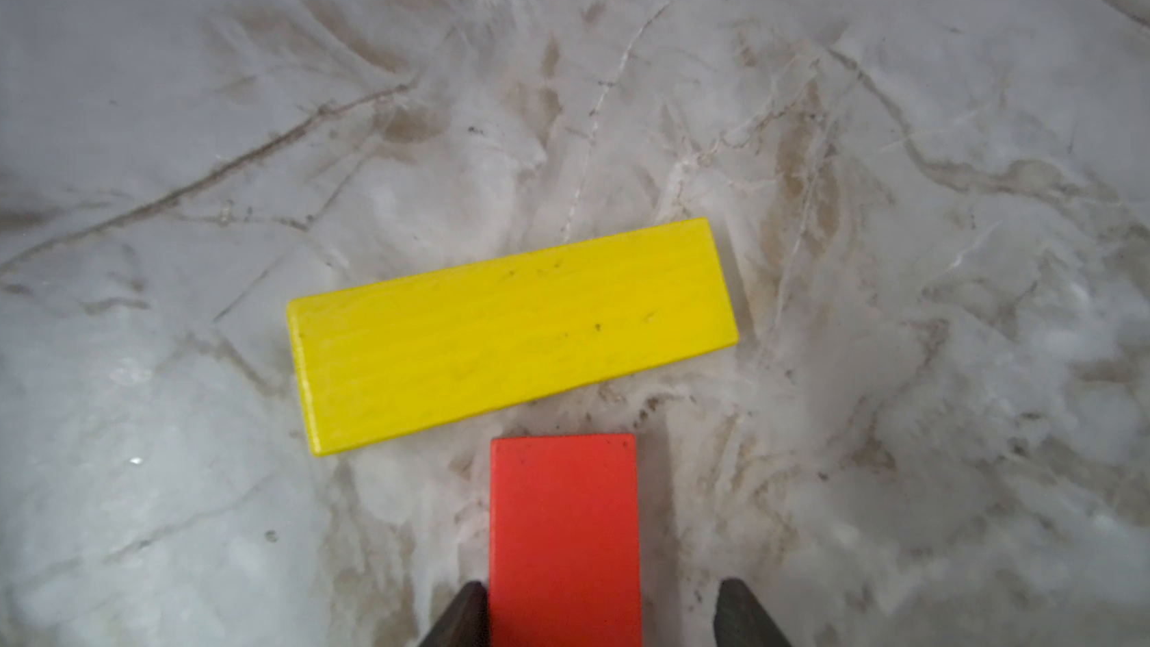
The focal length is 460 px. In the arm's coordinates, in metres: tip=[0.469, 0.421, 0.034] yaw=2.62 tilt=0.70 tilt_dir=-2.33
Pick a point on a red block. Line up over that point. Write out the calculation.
Red block: pixel (566, 580)
Spot straight below the gripper: (607, 605)
Offset right in the picture ≈ -0.009 m
Offset up in the picture ≈ 0.008 m
Picture right, in the arm's axes = (cos(yaw), sin(yaw)) = (cos(2.62), sin(2.62)) = (-0.867, 0.498)
Picture up, in the arm's axes = (-sin(yaw), cos(yaw)) = (-0.498, -0.867)
Move = offset right * picture right + offset up * picture up = -0.009 * (-0.867, 0.498) + 0.008 * (-0.498, -0.867) = (0.004, -0.011) m
Target = tip + move = (0.469, 0.421) + (0.004, -0.011) = (0.473, 0.410) m
Distance to move = sqrt(0.004^2 + (-0.011)^2) = 0.012 m
Already lined up (within 0.02 m)? 0.012 < 0.02, so yes
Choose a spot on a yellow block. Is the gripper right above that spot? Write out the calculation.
Yellow block: pixel (429, 350)
Spot straight below the gripper: (607, 605)
Offset right in the picture ≈ -0.036 m
Offset up in the picture ≈ 0.047 m
Picture right, in the arm's axes = (cos(yaw), sin(yaw)) = (cos(2.62), sin(2.62)) = (-0.867, 0.498)
Picture up, in the arm's axes = (-sin(yaw), cos(yaw)) = (-0.498, -0.867)
Move = offset right * picture right + offset up * picture up = -0.036 * (-0.867, 0.498) + 0.047 * (-0.498, -0.867) = (0.008, -0.059) m
Target = tip + move = (0.469, 0.421) + (0.008, -0.059) = (0.477, 0.362) m
Distance to move = sqrt(0.008^2 + (-0.059)^2) = 0.060 m
Lined up (within 0.02 m)? 0.060 >= 0.02, so no
